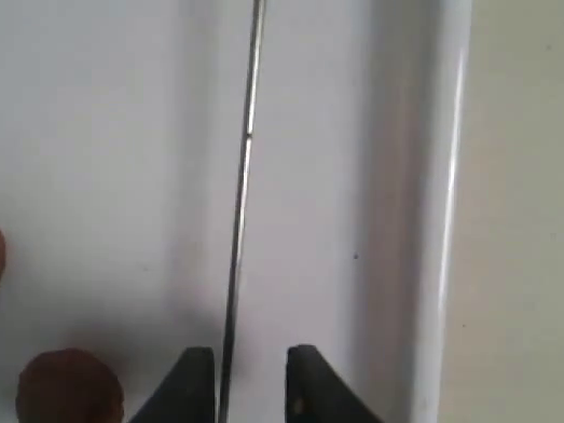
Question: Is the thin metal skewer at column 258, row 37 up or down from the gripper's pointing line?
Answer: Up

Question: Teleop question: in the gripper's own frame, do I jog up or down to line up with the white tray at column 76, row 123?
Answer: Up

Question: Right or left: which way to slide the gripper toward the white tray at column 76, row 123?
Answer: Left

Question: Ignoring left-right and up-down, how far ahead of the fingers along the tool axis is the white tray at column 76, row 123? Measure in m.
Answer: About 0.032 m

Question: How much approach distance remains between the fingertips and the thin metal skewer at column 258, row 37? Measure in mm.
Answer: About 31 mm

